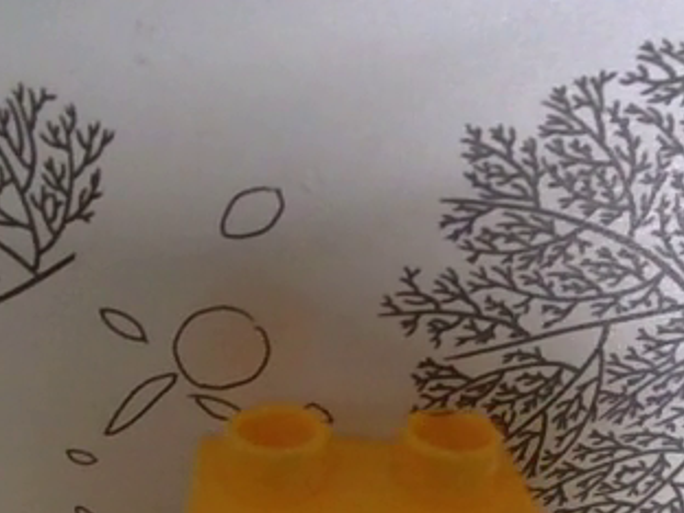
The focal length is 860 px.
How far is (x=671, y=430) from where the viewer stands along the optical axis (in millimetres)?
89

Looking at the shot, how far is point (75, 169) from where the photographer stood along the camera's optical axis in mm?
76

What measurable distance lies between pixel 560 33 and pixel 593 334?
29 mm

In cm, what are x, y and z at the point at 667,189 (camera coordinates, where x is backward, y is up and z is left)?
(-8.1, 0.6, -3.1)

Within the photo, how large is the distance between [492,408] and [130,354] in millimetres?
36

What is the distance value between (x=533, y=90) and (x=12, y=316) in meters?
0.052

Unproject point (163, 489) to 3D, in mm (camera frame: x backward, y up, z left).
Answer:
(-86, -24, 18)

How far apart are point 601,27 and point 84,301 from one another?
0.053m

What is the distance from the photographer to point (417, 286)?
82 millimetres

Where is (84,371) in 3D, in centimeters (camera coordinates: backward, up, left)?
(-8.2, -1.1, 2.5)

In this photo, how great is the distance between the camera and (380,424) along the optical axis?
86mm

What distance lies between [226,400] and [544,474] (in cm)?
3.4

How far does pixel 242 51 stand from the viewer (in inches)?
2.90

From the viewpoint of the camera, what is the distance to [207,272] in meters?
0.080

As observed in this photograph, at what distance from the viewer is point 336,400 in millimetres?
85

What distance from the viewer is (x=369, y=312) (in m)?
0.082

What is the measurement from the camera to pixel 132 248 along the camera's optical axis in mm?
78
